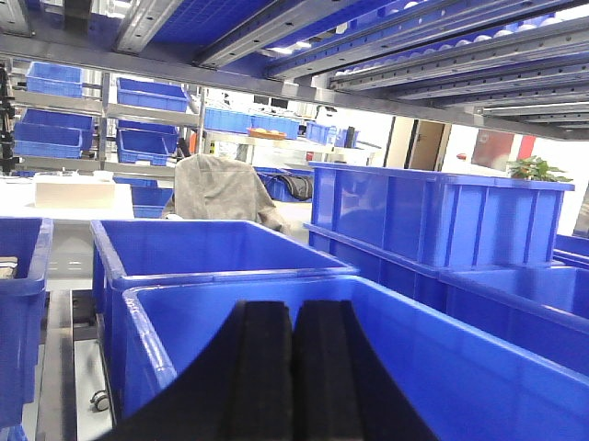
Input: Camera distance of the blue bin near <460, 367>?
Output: 47.3cm
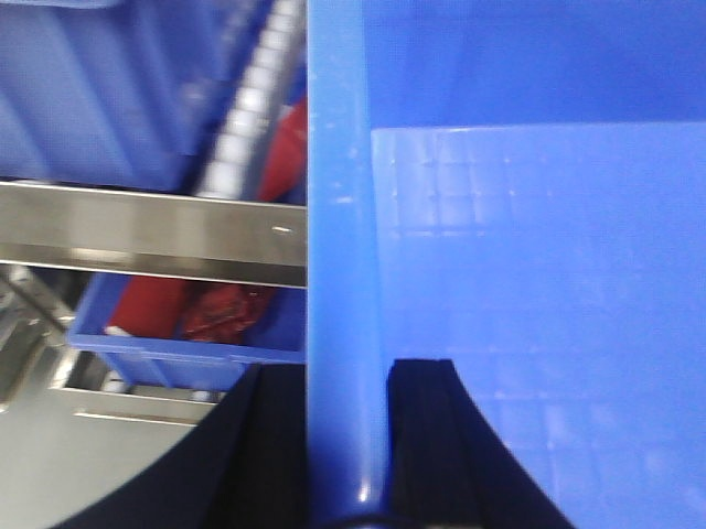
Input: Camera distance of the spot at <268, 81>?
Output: 52.2cm
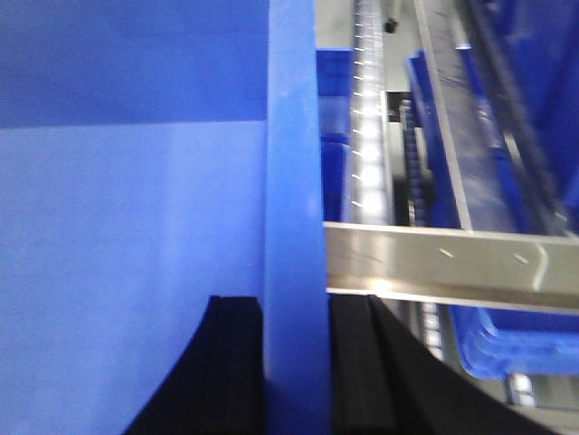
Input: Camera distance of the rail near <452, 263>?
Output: 34.2cm
